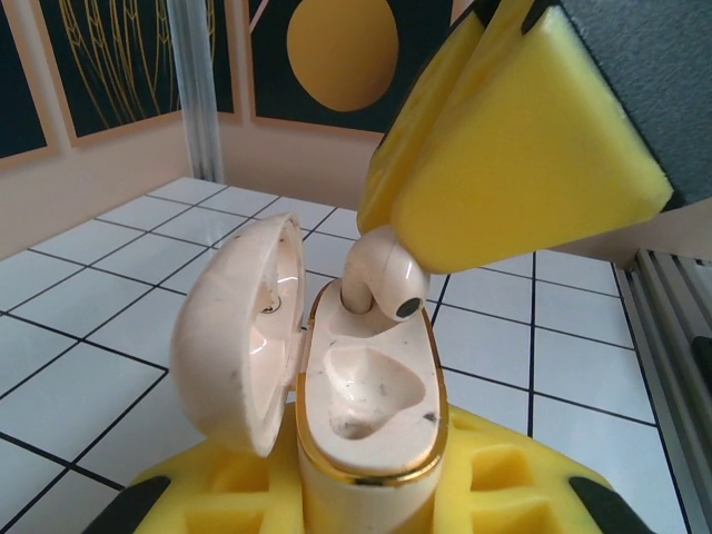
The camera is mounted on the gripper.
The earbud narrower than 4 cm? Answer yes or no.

Yes.

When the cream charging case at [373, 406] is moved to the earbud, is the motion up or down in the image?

up

